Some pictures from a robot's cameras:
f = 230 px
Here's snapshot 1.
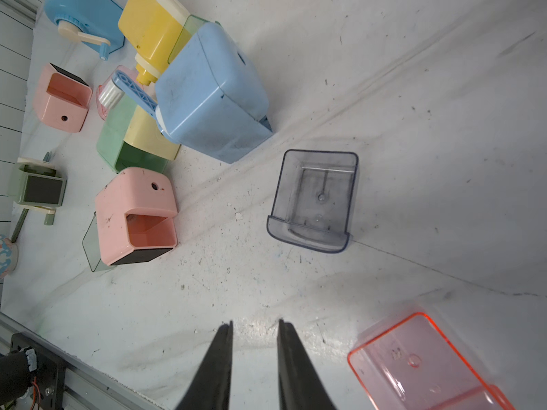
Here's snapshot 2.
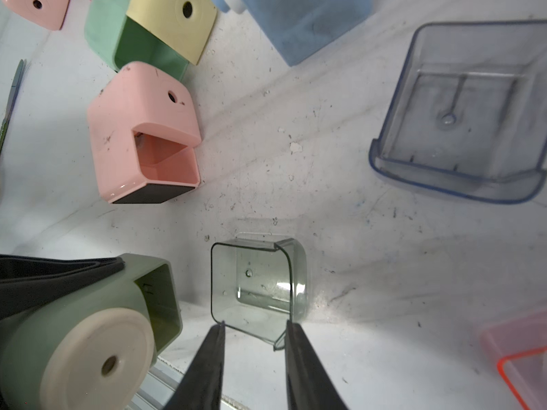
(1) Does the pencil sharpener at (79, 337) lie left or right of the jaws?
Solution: Left!
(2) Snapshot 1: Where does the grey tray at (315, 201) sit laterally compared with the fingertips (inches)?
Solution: Around 1.8 inches right.
